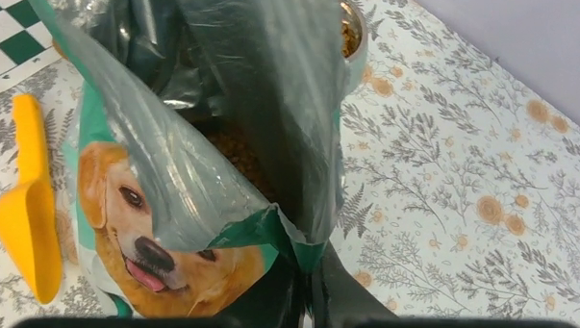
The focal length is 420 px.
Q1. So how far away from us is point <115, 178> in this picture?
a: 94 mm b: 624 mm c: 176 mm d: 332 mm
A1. c

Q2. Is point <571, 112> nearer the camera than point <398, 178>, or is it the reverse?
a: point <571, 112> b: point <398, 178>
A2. b

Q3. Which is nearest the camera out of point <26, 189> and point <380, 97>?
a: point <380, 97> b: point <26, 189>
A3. b

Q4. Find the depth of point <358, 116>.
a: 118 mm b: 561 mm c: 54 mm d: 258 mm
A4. b

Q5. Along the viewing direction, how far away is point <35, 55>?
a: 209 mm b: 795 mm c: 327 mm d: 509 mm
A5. d

